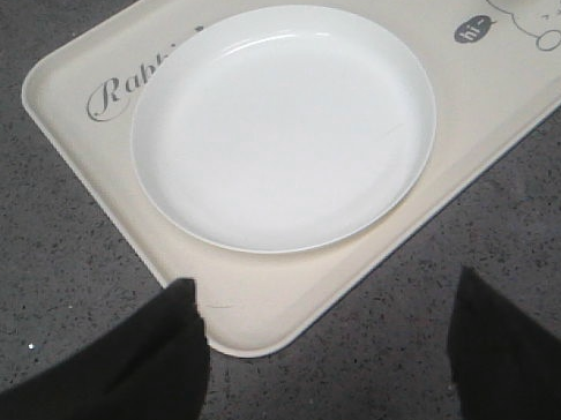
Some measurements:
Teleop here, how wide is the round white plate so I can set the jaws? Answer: 18.2 centimeters
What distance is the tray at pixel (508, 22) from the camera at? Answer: 38.9 centimeters
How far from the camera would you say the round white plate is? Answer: 35.8 centimeters
